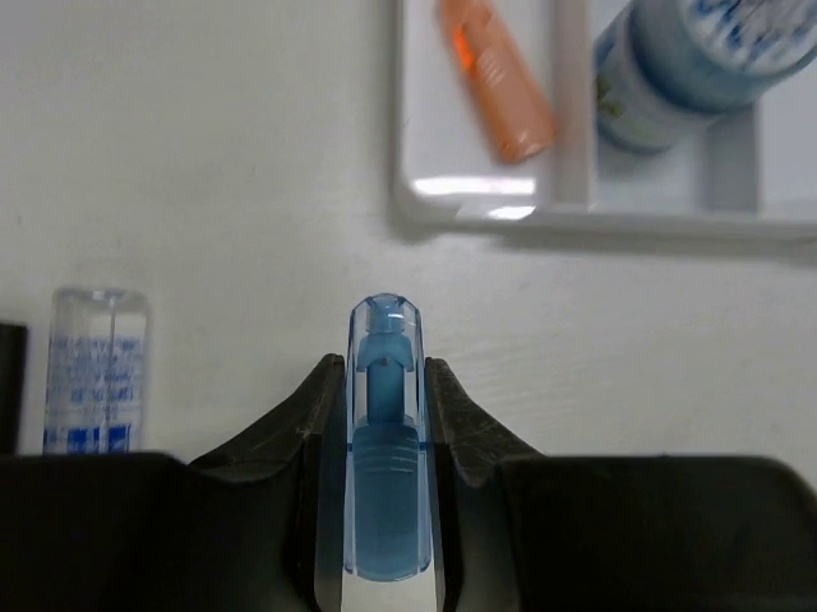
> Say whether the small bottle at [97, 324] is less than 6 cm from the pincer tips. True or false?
False.
